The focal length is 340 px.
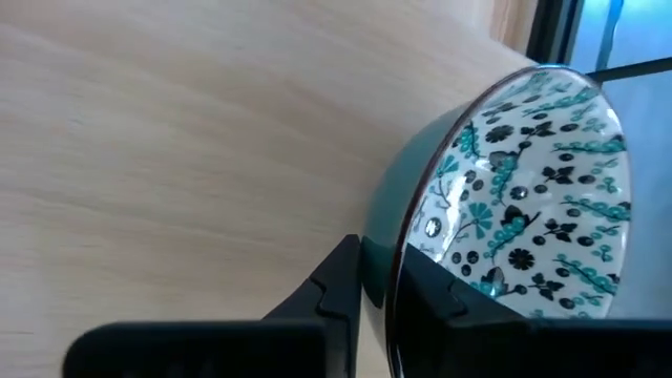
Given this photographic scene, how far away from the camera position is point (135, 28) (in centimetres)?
10.7

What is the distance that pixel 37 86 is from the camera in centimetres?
10.0

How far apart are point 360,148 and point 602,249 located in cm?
10.7

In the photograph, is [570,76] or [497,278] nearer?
[570,76]

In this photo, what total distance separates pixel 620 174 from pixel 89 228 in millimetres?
191

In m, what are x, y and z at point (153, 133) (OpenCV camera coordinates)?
(-0.063, -0.019, 0.112)

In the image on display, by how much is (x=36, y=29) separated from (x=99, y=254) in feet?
0.228

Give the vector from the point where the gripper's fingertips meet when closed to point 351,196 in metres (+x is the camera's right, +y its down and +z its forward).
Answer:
(-0.007, -0.016, 0.031)

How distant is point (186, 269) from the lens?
120 millimetres

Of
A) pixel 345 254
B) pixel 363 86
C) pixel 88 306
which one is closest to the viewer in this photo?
pixel 345 254

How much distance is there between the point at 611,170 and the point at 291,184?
0.411ft

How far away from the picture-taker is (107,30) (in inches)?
4.12

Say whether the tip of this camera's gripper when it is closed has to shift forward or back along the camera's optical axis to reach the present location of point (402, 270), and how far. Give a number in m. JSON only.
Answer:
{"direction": "back", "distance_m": 0.030}

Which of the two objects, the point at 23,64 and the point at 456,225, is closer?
the point at 23,64

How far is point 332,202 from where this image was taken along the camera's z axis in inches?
5.42

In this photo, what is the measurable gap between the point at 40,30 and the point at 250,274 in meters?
0.100

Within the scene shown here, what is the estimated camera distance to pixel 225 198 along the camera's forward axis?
123 millimetres

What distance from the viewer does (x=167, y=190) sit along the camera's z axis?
0.116 metres

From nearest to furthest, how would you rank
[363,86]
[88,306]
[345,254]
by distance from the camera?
[345,254], [88,306], [363,86]

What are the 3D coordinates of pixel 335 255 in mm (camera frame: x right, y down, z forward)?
(-2, 17, 86)

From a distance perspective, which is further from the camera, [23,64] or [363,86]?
[363,86]

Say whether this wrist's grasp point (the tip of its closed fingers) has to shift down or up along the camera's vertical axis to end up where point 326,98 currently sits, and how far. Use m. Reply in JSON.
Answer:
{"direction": "up", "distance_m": 0.054}

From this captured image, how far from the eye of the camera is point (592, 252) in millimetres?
139

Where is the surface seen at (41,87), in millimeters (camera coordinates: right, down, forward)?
(-90, -30, 100)

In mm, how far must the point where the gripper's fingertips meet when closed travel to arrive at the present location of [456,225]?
57

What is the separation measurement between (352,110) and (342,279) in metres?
0.083

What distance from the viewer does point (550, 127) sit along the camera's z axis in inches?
5.21
